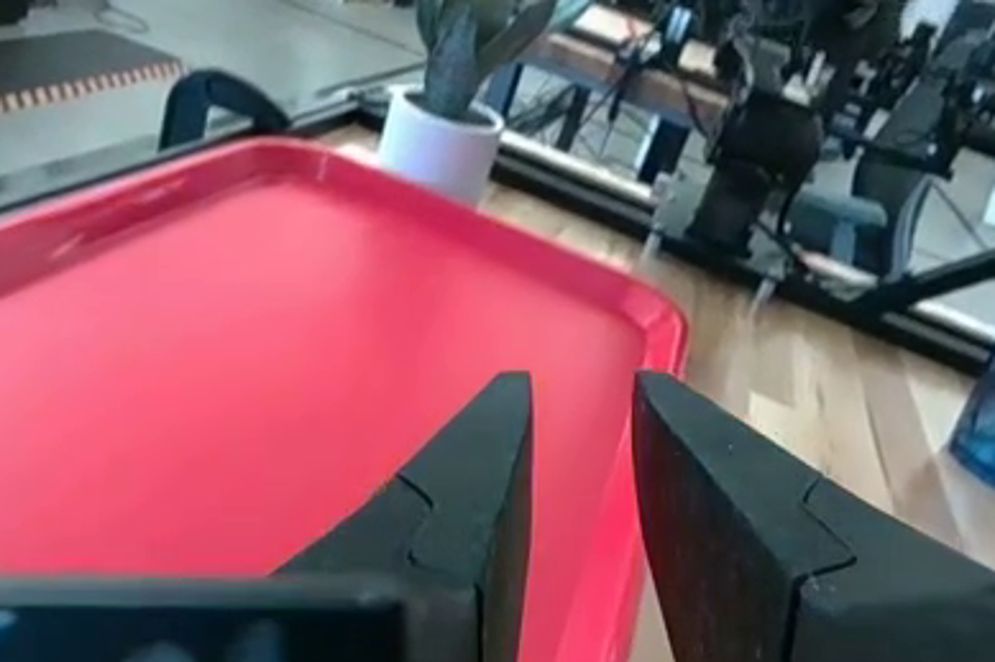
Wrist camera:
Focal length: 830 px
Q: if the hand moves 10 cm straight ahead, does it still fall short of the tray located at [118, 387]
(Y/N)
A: Y.
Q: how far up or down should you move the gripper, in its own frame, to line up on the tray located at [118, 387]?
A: Down 12.1 cm.
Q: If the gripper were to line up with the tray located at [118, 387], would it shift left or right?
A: left
